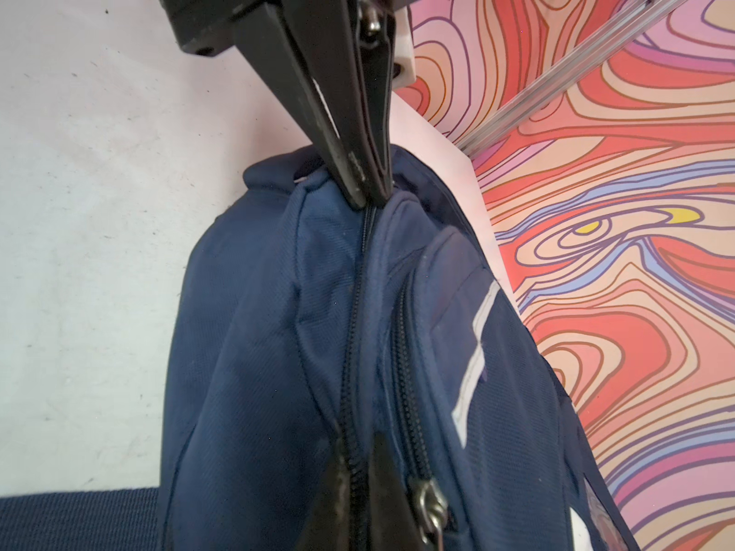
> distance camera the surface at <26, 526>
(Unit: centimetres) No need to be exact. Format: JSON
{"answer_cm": 11}
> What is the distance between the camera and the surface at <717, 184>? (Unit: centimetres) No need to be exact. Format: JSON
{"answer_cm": 41}
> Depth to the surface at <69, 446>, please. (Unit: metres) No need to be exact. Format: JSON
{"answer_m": 0.12}
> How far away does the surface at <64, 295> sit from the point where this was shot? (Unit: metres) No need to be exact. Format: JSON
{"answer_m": 0.14}
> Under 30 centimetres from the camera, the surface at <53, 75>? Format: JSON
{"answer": true}
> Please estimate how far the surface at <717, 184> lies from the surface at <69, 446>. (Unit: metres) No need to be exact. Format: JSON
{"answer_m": 0.67}
